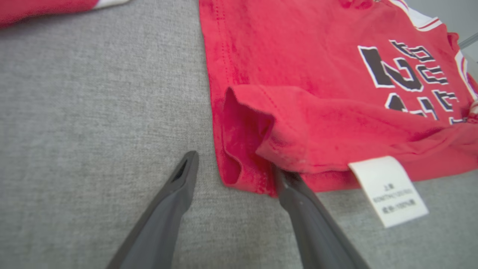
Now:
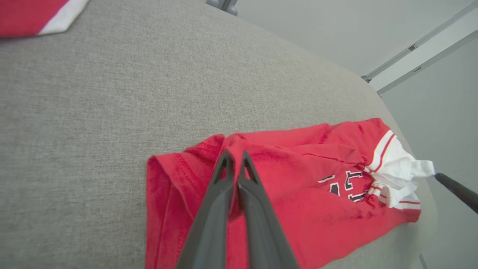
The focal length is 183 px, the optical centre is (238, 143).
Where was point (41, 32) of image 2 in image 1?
[98, 5]
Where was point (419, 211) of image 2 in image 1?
out of view
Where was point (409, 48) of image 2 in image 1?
out of view
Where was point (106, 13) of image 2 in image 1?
out of view
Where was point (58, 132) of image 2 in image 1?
[135, 153]
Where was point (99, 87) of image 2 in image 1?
[178, 82]
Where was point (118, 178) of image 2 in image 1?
[215, 218]
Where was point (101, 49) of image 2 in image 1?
[174, 26]
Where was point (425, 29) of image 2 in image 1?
out of view
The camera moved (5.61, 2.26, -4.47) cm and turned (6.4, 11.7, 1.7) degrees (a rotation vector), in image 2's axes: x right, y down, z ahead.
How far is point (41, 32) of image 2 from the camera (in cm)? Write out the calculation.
Same point in image 1: (98, 5)
Lens distortion: too large to triangulate
Estimated depth ≈ 13.4 cm
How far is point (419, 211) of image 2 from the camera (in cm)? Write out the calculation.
Same point in image 1: out of view, so can't triangulate
Estimated depth ≈ 29.9 cm
